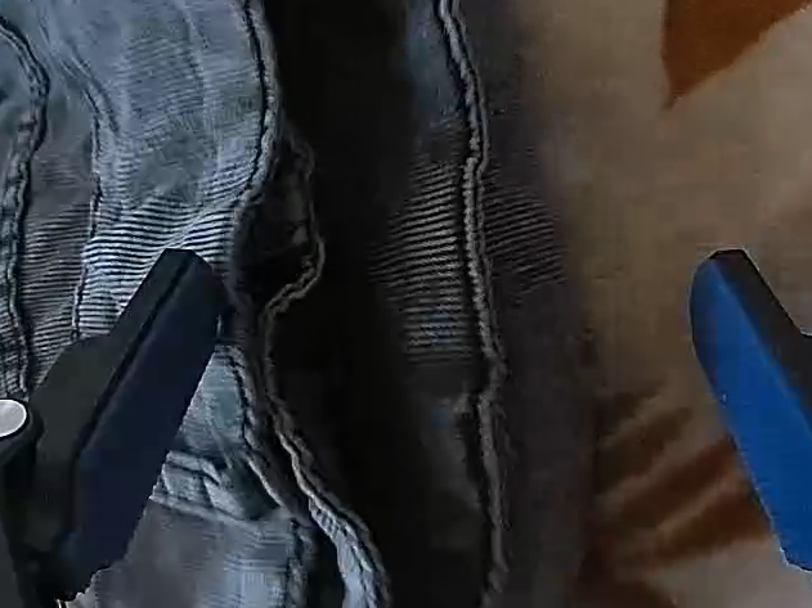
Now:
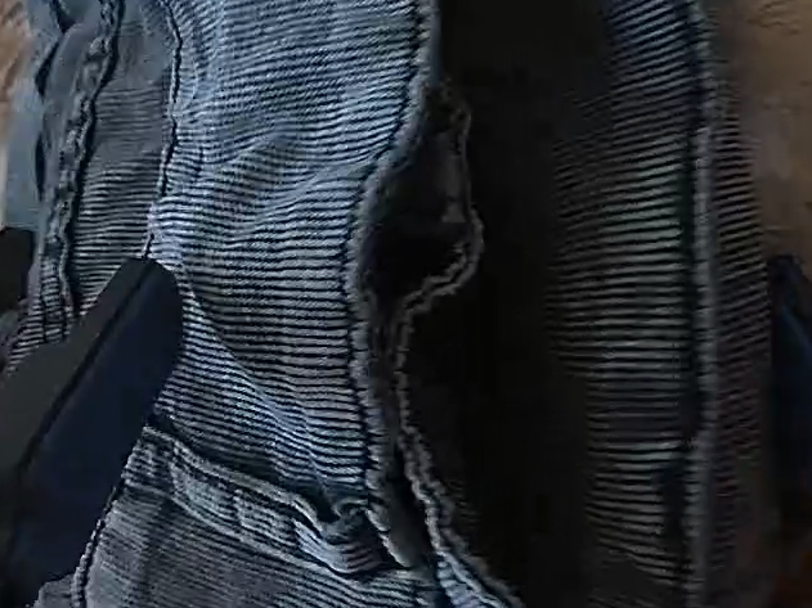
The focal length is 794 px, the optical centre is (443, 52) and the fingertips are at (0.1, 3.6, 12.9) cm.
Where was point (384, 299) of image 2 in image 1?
[255, 303]
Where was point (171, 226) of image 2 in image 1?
[99, 260]
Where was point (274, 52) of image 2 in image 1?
[163, 118]
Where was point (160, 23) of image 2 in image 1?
[80, 97]
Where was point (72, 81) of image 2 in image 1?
[9, 146]
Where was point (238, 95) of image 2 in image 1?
[141, 155]
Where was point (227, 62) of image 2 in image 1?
[131, 128]
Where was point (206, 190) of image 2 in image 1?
[123, 230]
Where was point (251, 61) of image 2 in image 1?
[148, 126]
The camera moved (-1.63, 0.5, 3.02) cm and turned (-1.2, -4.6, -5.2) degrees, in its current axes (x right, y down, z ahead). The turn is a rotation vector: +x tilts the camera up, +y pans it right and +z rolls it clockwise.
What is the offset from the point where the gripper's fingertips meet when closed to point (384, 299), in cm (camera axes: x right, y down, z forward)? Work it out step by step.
In image 1: (255, 303)
Lens distortion: too large to triangulate
Depth by eye ≈ 9.1 cm
Right of the camera = (x − centre x) × depth / focal length = (384 − 443) × 9.1 / 794 = -0.7 cm
Down from the camera = (y − centre y) × depth / focal length = (299 − 52) × 9.1 / 794 = 2.8 cm
From the fingertips = (right, down, depth) − fingertips = (-0.7, 2.8, 9.1) − (0.1, 3.6, 12.9) = (-0.8, -0.8, -3.8) cm
Between the fingers? maybe
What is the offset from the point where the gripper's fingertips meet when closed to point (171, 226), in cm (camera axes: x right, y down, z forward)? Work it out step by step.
In image 1: (99, 260)
Lens distortion: too large to triangulate
Depth by eye ≈ 11.6 cm
Right of the camera ≈ -4.2 cm
Down from the camera ≈ 2.7 cm
From the fingertips = (right, down, depth) − fingertips = (-4.2, 2.7, 11.6) − (0.1, 3.6, 12.9) = (-4.3, -0.9, -1.3) cm
Between the fingers? maybe
